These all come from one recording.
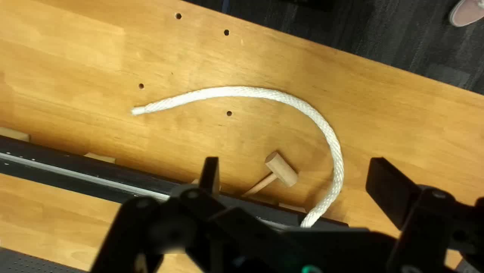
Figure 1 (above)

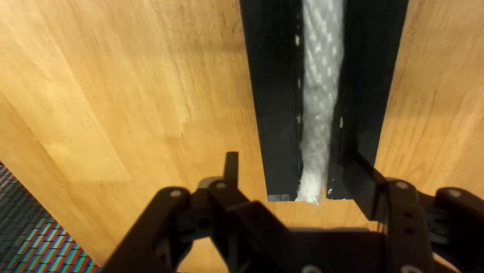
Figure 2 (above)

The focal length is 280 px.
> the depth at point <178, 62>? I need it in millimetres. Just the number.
202
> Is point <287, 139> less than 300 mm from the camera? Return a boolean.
True
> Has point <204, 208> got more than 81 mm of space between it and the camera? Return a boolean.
True
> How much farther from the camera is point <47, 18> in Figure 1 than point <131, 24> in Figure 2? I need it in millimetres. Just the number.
270
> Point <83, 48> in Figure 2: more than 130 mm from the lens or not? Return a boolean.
True
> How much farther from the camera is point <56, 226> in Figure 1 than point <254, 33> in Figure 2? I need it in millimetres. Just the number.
467
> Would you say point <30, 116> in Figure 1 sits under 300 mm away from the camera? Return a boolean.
False
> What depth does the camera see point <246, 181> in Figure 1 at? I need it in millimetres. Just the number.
526
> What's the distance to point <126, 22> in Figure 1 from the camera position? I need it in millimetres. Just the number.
452
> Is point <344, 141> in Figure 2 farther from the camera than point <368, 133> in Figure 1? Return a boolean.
False
